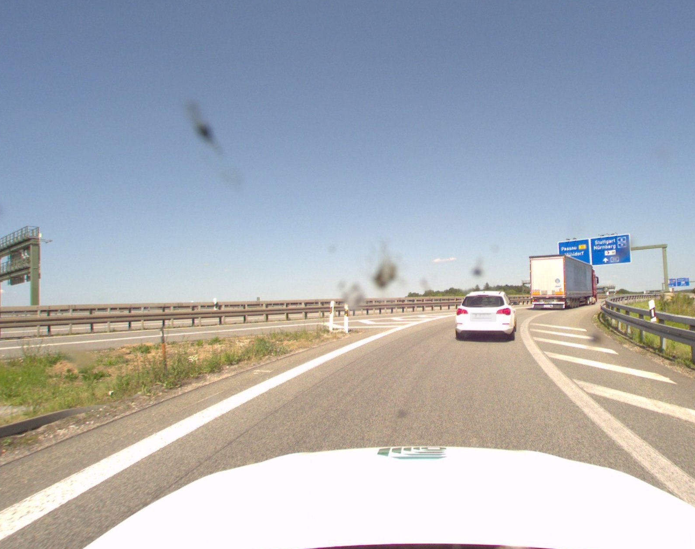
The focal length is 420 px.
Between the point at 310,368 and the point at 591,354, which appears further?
the point at 591,354

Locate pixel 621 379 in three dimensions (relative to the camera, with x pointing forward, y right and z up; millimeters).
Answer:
(6571, 4677, -1773)

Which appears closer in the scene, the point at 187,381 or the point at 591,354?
the point at 187,381

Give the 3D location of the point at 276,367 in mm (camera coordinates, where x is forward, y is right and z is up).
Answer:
(8379, -1310, -1777)

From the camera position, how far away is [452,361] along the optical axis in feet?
28.5

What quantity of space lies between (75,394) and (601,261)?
211 feet

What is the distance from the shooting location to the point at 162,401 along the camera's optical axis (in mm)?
6087

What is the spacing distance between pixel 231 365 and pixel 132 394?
2.63 meters

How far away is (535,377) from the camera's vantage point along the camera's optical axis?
696 centimetres

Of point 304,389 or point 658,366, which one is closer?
point 304,389

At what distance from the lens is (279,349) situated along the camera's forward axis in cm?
1041

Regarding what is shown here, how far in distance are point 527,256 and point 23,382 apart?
29089mm

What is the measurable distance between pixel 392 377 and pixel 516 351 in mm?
4333

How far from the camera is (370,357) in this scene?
950cm

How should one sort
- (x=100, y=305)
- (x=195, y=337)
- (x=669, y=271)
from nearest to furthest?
(x=195, y=337) → (x=100, y=305) → (x=669, y=271)

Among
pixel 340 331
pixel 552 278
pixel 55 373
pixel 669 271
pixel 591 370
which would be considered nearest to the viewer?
pixel 591 370

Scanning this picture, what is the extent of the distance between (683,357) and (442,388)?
6.36 metres

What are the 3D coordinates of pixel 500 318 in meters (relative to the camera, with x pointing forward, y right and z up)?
(11.15, 4.24, -1.20)

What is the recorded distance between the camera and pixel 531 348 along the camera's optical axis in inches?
410

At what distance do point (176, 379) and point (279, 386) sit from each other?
66.3 inches

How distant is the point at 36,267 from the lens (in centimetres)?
4845

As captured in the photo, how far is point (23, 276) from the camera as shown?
52.7 m

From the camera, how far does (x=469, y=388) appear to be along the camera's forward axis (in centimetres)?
629
